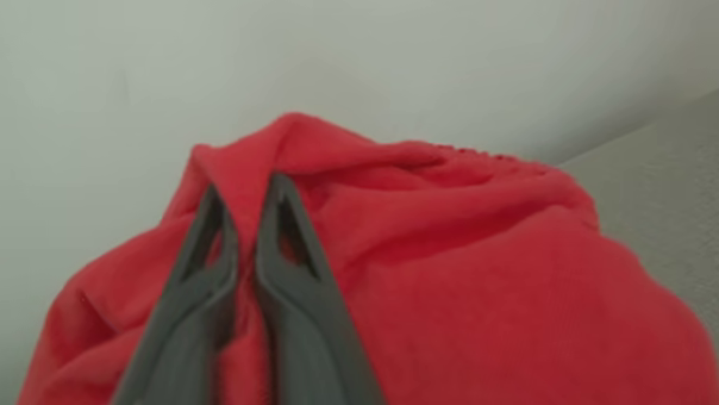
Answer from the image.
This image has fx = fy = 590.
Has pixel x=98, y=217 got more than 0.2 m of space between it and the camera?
yes
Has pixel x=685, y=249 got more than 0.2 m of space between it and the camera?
yes
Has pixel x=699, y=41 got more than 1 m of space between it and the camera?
no
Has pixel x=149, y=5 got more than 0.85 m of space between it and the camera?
no
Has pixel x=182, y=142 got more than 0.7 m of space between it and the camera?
no
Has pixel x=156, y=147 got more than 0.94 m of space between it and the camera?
no
